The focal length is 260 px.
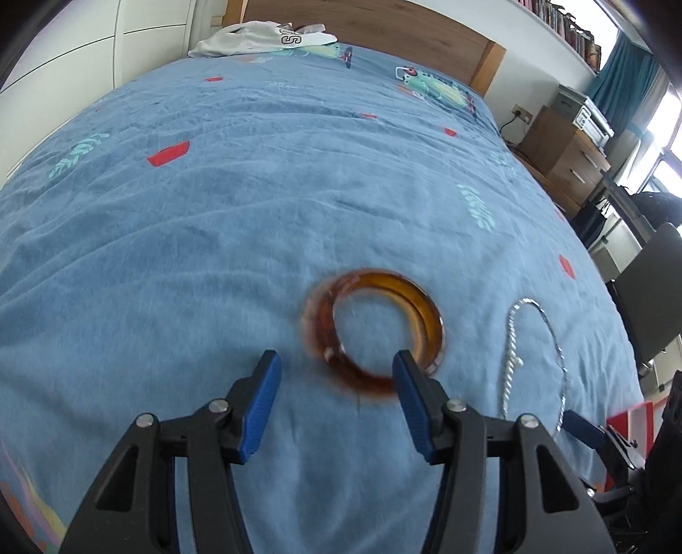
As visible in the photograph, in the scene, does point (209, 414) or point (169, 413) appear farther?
point (169, 413)

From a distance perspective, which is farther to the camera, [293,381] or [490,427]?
[293,381]

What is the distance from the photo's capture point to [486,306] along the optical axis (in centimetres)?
18.1

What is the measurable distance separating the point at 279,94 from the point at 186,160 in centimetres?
26.8

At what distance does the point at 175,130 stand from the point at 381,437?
1.130 feet

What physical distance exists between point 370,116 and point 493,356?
395 mm

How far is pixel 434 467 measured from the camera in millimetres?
107

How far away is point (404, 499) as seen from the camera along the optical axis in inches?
3.75

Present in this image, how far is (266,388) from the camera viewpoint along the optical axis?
91mm

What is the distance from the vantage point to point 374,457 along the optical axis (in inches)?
4.19

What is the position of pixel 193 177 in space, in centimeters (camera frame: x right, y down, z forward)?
(-11.5, -8.7, 17.3)

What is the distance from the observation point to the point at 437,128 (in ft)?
1.528

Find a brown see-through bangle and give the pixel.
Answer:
[375,328]

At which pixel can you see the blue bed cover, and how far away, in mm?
(212,212), 157 mm

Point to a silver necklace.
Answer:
(537,353)

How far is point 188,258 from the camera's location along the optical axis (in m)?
0.136

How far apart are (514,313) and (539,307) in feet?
0.185

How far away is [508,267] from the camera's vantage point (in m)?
0.226

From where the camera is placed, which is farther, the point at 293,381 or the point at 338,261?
the point at 338,261

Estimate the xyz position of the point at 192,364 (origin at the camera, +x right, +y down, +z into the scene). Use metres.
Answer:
(-0.069, 0.037, 0.107)
